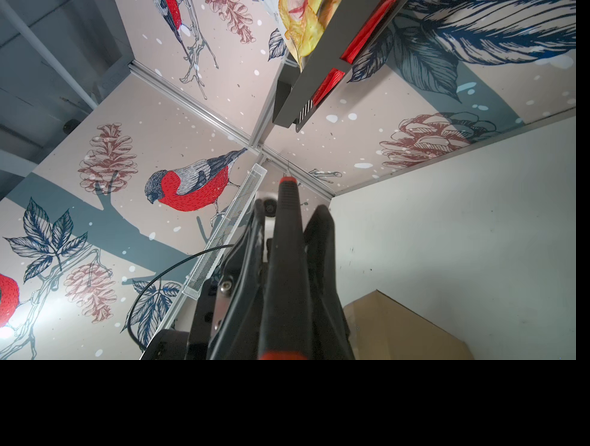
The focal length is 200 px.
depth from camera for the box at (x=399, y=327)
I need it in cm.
22.0

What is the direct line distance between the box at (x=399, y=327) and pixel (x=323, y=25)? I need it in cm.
34.4

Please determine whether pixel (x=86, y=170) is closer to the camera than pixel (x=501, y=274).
no

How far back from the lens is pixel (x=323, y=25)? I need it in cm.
25.6

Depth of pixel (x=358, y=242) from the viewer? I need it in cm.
58.9

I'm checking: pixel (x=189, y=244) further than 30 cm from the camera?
yes

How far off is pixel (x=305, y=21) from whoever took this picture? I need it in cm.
28.4

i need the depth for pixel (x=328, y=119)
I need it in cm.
60.0

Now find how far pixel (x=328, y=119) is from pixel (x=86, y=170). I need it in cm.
82.7

